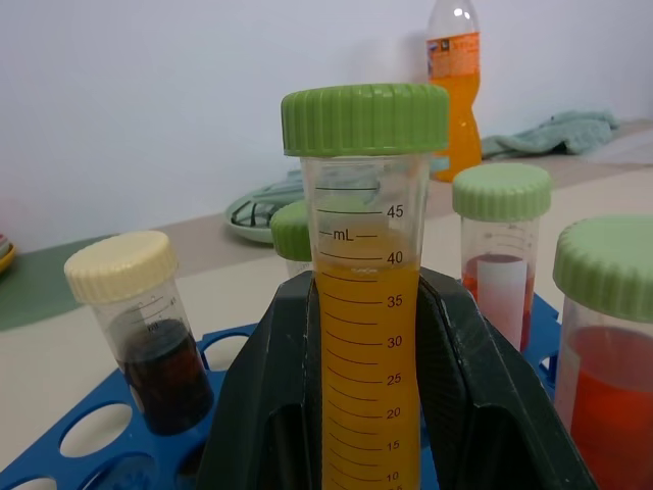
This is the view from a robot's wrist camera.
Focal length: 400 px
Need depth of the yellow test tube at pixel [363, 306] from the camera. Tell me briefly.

It's roughly 86 mm from the lens.

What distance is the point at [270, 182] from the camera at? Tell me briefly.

It's roughly 594 mm from the lens.

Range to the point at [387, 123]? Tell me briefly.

It's roughly 72 mm from the lens.

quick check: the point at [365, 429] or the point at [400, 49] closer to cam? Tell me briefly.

Closer: the point at [365, 429]

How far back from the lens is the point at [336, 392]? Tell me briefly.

97 mm.

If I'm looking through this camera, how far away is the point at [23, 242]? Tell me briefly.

I'd estimate 551 mm.

